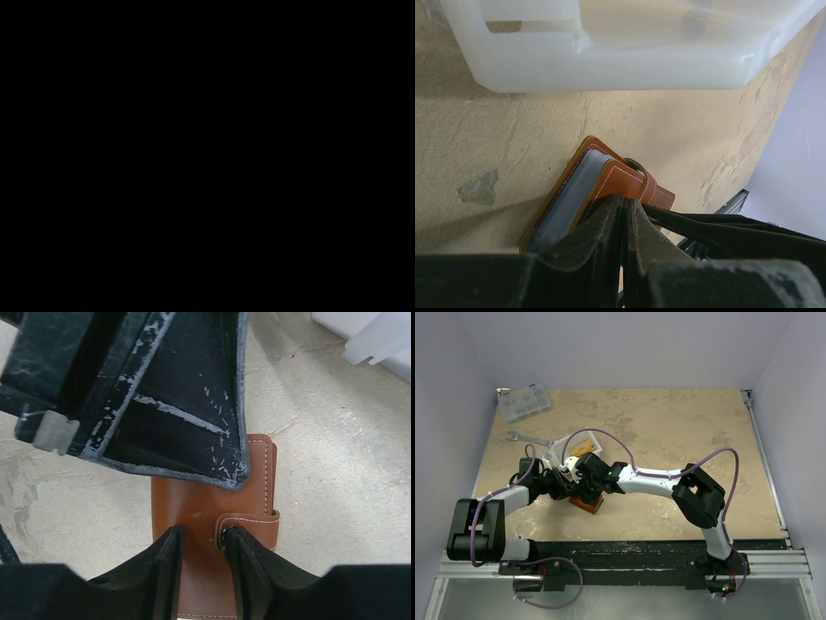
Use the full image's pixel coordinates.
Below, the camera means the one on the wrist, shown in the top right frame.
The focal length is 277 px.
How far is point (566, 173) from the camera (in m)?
0.149
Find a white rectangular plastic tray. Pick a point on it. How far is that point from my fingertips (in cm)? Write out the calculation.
Where the fingertips would meet: pixel (621, 201), depth ≈ 14.8 cm
White rectangular plastic tray: pixel (617, 58), depth ≈ 6.3 cm
Forward = object depth − fingertip depth = 6.3 − 14.8 = -8.5 cm
Right of the fingertips ≈ 0.4 cm
Down from the fingertips ≈ -4.7 cm
Straight-line distance = √(forward² + right² + down²) = √((-8.5)² + 0.4² + (-4.7)²) = 9.7 cm
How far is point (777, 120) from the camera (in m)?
0.728
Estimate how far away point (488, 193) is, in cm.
11.6
